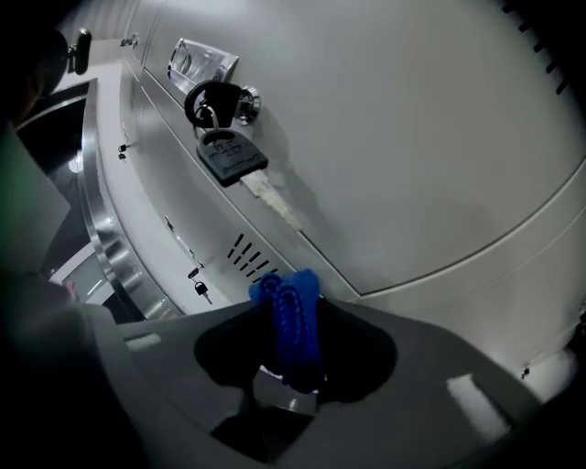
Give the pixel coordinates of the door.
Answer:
[430,136]

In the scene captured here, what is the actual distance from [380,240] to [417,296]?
0.06 metres

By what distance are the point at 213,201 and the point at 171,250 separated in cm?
30.9

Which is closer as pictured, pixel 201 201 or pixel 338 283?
pixel 338 283

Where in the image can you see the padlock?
[230, 158]

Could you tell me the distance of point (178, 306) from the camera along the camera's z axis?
0.25 m

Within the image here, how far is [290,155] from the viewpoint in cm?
7.0

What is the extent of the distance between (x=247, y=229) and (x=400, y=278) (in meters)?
0.12

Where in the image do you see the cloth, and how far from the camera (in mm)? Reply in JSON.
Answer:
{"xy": [285, 290], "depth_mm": 94}

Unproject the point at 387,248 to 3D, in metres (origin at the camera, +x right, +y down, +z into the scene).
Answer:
(0.054, 0.010, 0.071)

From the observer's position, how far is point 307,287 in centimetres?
9.6

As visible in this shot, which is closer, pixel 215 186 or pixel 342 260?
pixel 342 260

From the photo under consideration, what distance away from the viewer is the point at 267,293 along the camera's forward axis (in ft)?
0.31

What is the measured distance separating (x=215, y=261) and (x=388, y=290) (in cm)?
22.8

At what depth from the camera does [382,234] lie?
6.8cm

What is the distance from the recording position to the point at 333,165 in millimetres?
63

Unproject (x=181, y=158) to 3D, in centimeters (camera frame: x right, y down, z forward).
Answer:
(-12.2, -8.1, 11.5)

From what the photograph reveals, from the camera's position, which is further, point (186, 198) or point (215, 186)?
point (186, 198)

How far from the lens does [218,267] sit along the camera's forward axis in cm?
21.3

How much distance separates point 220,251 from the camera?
0.17 metres
